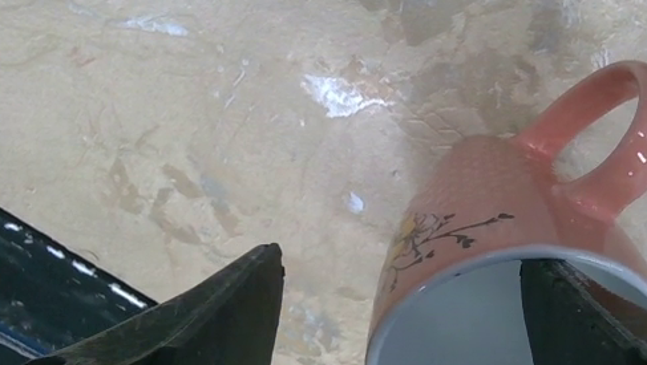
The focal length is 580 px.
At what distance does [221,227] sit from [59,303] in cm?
9.5

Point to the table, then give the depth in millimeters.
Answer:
[230,60], 222 millimeters

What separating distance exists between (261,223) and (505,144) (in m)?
0.111

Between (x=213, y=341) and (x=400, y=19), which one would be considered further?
(x=400, y=19)

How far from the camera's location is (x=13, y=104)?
24.7 cm

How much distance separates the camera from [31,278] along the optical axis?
288mm

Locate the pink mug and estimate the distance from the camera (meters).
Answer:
(504,299), 0.164 meters

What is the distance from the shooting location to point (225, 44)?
0.220 meters

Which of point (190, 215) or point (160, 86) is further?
point (190, 215)

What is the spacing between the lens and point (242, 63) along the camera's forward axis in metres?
0.222

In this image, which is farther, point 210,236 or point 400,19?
point 210,236

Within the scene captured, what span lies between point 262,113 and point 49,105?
0.279 ft

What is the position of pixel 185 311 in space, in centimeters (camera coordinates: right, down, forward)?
(-2.4, 2.3, 10.6)

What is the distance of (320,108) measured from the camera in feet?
0.739

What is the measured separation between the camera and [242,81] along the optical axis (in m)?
0.226

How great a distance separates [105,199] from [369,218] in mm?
114

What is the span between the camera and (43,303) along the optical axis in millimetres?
295

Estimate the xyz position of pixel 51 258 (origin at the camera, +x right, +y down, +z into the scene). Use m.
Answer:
(-0.122, 0.035, 0.281)

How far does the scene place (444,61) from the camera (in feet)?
0.682
